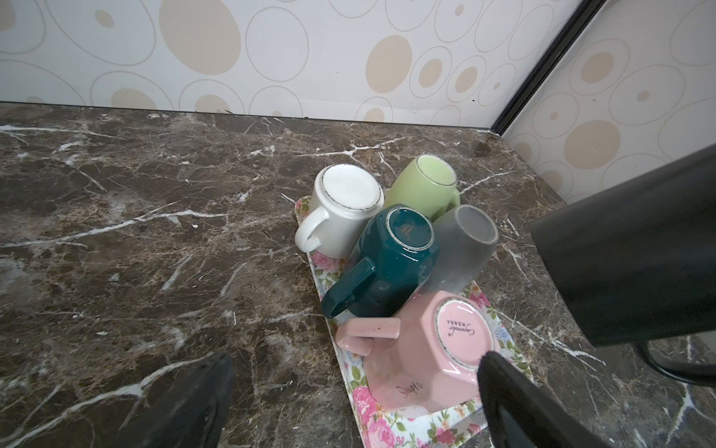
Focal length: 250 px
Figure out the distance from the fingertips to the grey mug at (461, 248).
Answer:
202 mm
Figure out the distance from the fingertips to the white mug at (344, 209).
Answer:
182 mm
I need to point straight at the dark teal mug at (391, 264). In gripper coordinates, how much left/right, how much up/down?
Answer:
33 mm right; 37 mm down
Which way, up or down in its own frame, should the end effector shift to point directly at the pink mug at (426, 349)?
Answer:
down
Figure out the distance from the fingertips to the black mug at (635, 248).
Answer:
152 mm
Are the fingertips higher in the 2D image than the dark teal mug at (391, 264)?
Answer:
no
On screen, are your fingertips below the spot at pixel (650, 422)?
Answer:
no
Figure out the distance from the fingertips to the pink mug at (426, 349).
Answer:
97 mm
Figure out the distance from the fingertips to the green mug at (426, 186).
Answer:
240 mm
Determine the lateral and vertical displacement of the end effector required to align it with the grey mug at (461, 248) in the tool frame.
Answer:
113 mm right; 50 mm down
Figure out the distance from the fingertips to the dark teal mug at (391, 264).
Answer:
127 mm
